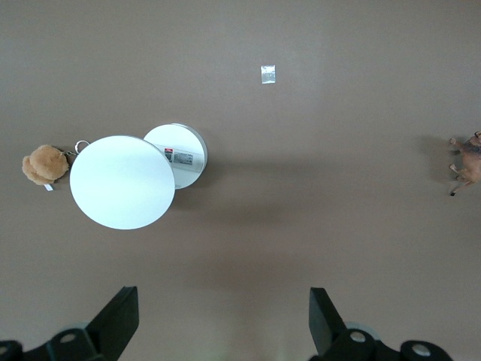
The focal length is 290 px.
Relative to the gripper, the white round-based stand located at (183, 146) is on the left.
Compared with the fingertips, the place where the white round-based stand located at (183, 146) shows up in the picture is higher.
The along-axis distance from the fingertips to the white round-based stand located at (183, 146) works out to 14.2 inches.
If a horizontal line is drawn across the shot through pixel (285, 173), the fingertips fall below it.
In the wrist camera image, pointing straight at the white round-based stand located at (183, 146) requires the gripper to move up.
